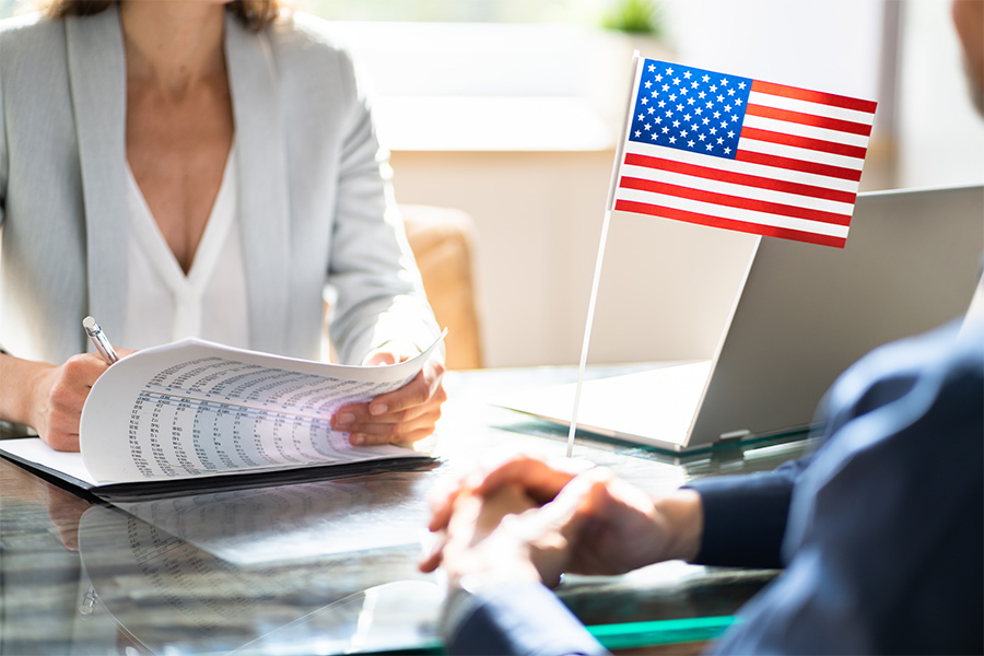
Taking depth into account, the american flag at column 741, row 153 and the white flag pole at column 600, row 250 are 12.7cm apart.
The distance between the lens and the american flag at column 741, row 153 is 113.6cm.
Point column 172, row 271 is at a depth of 146.7cm.
